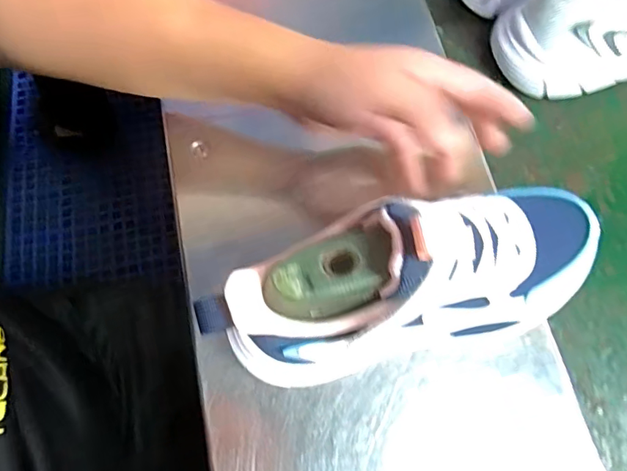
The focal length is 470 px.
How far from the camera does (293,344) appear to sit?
24.4 cm

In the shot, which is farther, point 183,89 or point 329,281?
point 183,89

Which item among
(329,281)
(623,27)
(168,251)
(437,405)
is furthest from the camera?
(168,251)

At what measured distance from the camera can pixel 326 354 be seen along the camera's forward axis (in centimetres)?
26.2

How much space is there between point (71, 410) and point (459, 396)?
27.1 centimetres

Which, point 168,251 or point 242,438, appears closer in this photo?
point 242,438

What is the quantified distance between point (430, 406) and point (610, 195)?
0.755 feet

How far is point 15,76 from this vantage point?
1.18 m

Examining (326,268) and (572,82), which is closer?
(326,268)

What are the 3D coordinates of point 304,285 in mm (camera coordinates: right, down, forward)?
(-4, 23, 219)

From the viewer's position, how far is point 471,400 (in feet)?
1.03

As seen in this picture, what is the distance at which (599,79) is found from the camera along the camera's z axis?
0.41 meters

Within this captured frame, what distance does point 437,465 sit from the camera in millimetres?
302

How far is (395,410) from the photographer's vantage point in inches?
12.14

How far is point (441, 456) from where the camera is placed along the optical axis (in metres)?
0.30

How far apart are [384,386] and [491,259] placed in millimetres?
113

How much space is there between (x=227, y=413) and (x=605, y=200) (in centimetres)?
33.3

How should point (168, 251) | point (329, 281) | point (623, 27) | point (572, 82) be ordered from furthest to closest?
point (168, 251)
point (572, 82)
point (623, 27)
point (329, 281)

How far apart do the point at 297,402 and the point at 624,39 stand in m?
0.37

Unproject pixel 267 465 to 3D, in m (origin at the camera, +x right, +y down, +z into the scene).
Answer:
(-0.029, 0.146, 0.301)

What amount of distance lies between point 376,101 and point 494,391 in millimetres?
205

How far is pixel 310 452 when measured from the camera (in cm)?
30.1

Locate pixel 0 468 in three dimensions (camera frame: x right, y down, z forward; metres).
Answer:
(-0.163, 0.121, 0.247)
